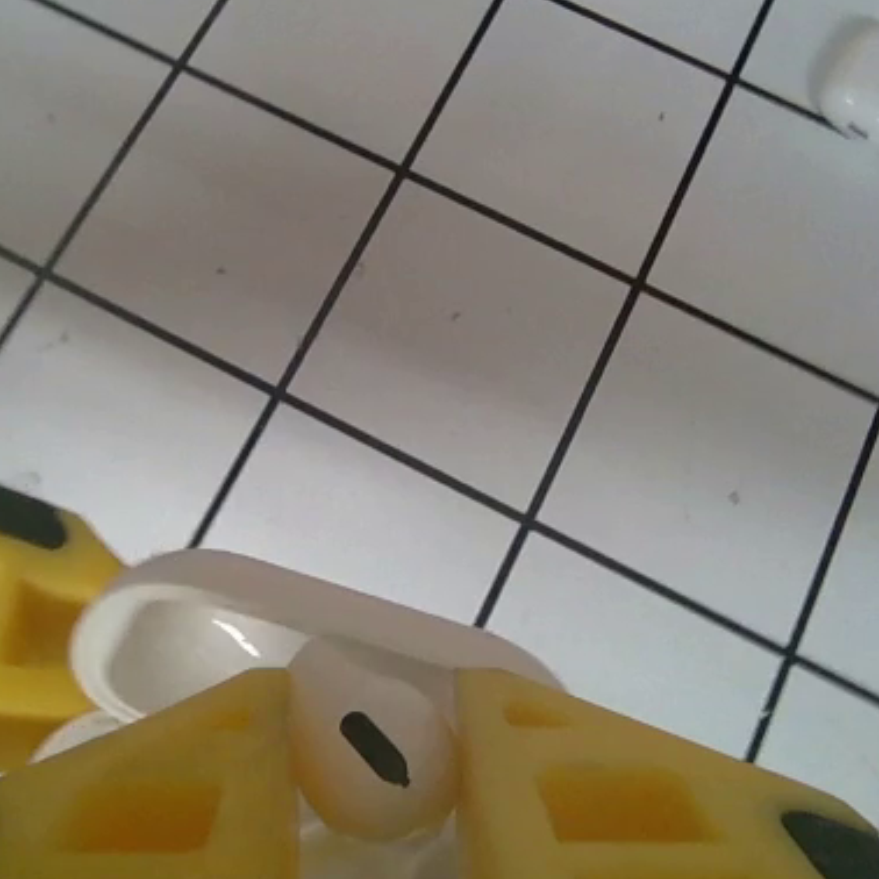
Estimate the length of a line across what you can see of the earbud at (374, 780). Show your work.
True size ~ 1.5 cm
Opposite edges: (371, 671), (376, 841)
Apparent size = sqrt((376 - 371)**2 + (841 - 671)**2) = 170 px
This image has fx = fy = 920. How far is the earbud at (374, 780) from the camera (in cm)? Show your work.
Depth = focal length * true size / apparent size = 920 * 1.5 / 170 = 8.1 cm
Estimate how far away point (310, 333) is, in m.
0.339
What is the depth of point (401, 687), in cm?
9.0
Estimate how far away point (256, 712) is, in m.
0.080
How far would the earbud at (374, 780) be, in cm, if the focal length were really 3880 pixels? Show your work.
Depth = focal length * true size / apparent size = 3880 * 1.5 / 170 = 34.2 cm
